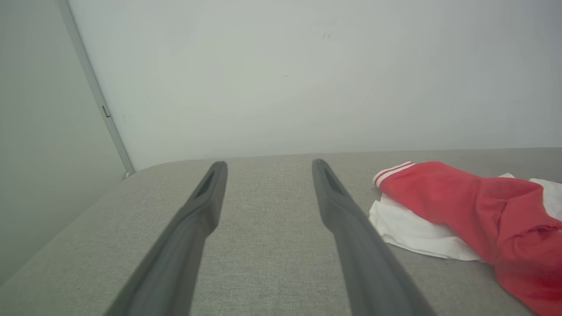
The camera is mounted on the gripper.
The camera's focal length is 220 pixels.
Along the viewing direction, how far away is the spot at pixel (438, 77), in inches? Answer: 21.8 inches or so.
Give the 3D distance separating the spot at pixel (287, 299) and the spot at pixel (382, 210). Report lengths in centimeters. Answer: That's roughly 15.9 centimeters.
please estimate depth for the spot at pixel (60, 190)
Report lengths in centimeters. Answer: Roughly 49.3 centimeters.
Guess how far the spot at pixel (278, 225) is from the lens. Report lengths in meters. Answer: 0.283 meters, roughly.
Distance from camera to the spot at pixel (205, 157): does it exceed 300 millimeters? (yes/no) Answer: Yes
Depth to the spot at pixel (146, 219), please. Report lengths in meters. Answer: I'd estimate 0.318 meters.
